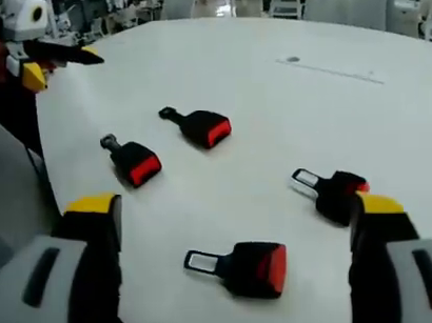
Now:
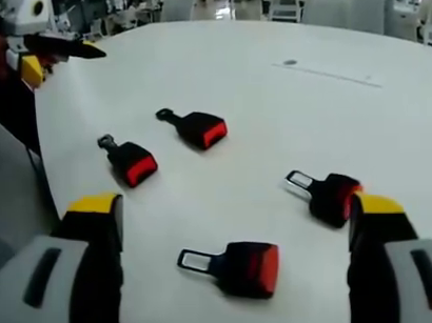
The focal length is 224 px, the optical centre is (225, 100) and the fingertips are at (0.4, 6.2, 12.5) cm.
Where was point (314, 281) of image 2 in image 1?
[320, 280]
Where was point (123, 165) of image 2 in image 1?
[127, 165]
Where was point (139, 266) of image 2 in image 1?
[144, 267]
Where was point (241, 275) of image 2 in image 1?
[250, 276]
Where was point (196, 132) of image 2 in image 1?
[200, 130]
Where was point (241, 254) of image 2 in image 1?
[249, 254]
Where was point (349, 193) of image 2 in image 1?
[354, 191]
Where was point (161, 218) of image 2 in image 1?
[166, 218]
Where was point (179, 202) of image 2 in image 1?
[184, 201]
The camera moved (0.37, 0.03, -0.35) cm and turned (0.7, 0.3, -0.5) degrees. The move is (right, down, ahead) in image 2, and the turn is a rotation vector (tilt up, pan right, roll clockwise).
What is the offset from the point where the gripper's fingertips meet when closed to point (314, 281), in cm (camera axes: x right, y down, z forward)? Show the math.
Match in image 1: (320, 280)
Lens distortion: too large to triangulate
Depth by eye ≈ 13.3 cm
Right of the camera ≈ 7.6 cm
Down from the camera ≈ 15.6 cm
Offset = (right, down, depth) - fingertips = (7.6, 15.6, 13.3) - (0.4, 6.2, 12.5) = (7.2, 9.4, 0.8) cm
Between the fingers? no
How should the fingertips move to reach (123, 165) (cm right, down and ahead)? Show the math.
Match in image 1: (127, 165)
Lens distortion: too large to triangulate
Depth by eye ≈ 24.9 cm
Right of the camera ≈ -12.7 cm
Down from the camera ≈ 8.1 cm
Offset = (right, down, depth) - fingertips = (-12.7, 8.1, 24.9) - (0.4, 6.2, 12.5) = (-13.1, 1.9, 12.4) cm
Between the fingers? no
